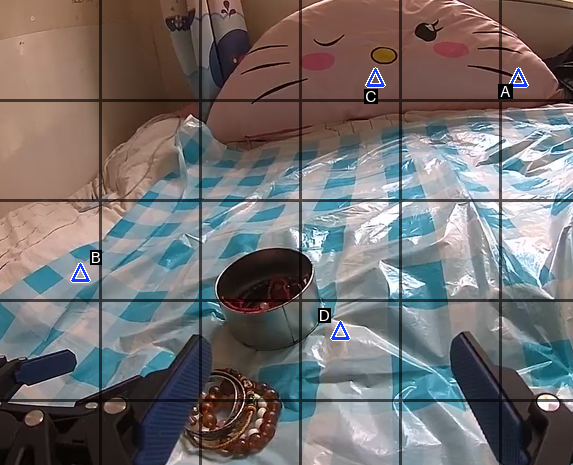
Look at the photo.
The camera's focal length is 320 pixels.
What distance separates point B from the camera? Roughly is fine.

17 inches.

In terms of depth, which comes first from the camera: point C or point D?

Point D.

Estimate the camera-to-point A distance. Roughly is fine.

25 inches.

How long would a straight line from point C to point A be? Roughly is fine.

16 inches.

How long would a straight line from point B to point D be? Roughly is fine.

16 inches.

